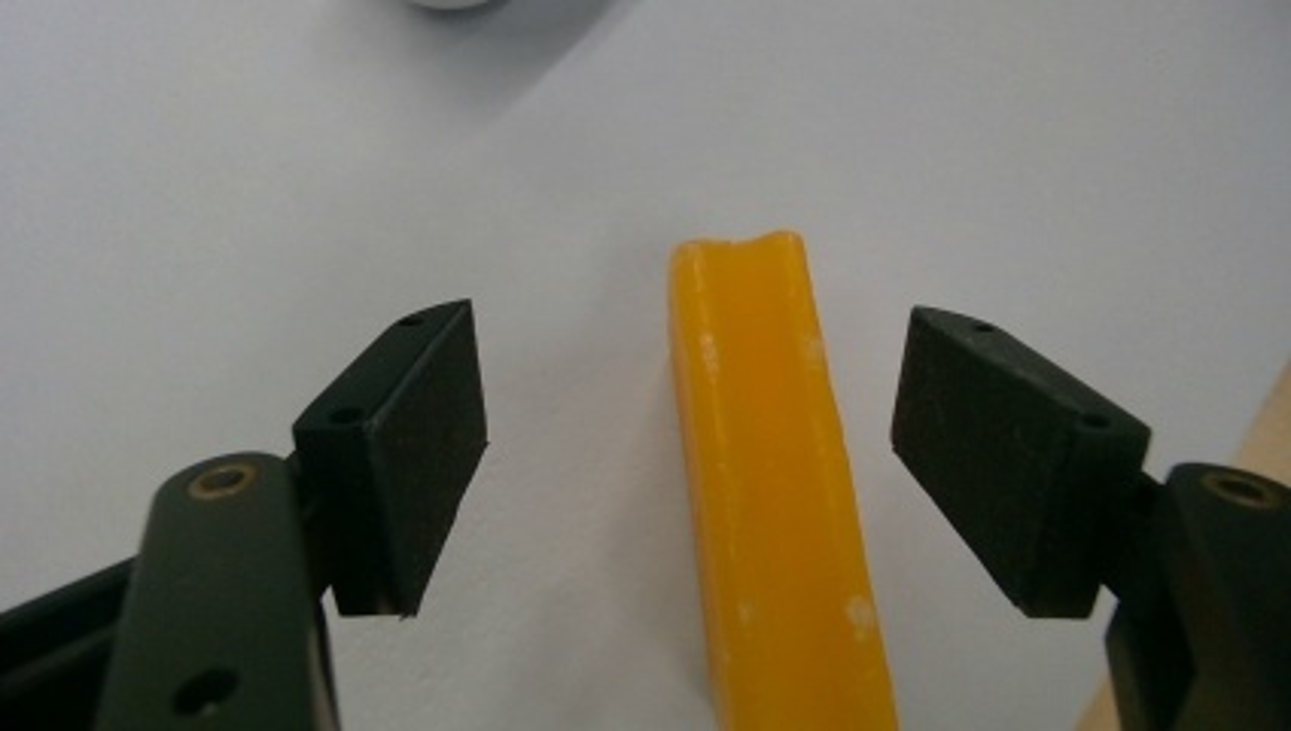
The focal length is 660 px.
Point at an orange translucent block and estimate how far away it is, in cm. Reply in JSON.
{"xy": [790, 616], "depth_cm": 12.0}
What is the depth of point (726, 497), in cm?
12.7
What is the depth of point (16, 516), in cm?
19.2
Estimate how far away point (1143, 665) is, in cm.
6.8
